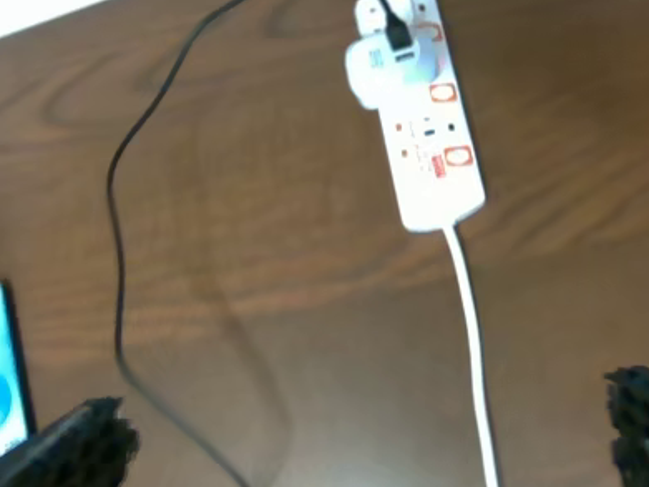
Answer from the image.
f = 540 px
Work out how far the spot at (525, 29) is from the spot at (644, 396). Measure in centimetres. 42.4 centimetres
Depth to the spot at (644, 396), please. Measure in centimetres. 8.1 centimetres
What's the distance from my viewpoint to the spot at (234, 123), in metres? 0.487 metres
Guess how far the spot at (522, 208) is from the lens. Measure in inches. 16.2 inches
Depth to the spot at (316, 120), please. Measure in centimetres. 46.7 centimetres
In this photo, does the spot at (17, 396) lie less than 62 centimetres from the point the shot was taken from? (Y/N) Y
